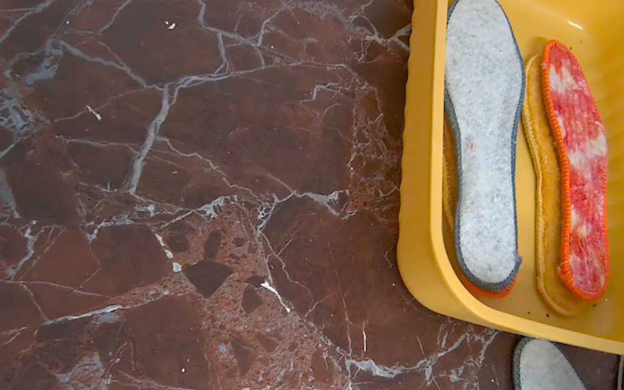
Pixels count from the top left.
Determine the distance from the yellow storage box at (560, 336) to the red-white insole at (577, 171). 0.180 m.
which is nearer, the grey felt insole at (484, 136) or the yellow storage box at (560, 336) The yellow storage box.
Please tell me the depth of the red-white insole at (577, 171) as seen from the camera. 0.387 m.
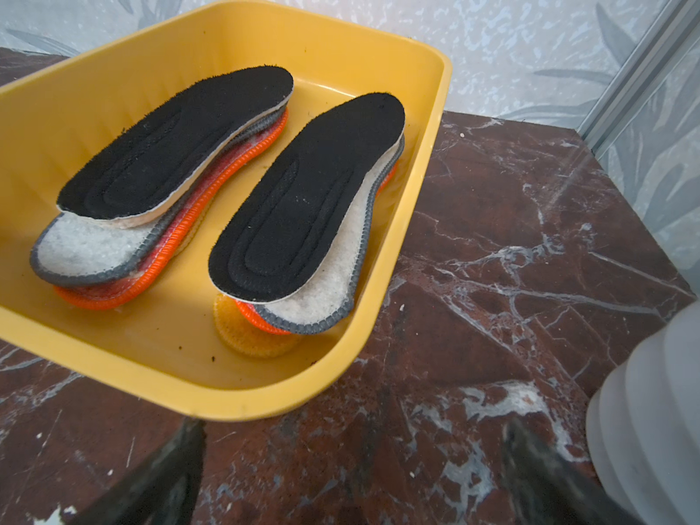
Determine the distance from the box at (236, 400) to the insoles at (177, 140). 0.198 m.
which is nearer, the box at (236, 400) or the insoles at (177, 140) The box.
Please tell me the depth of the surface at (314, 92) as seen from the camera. 0.347 m.
